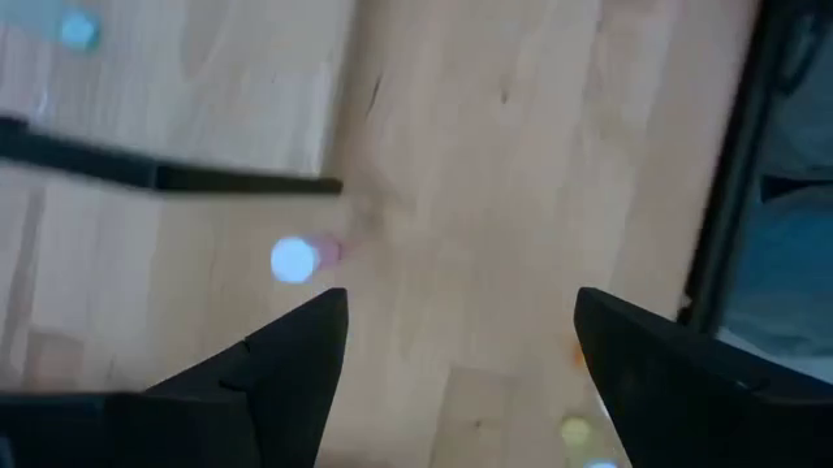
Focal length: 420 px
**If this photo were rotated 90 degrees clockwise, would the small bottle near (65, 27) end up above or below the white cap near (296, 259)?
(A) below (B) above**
B

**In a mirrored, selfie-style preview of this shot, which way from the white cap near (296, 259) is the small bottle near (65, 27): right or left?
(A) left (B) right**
B

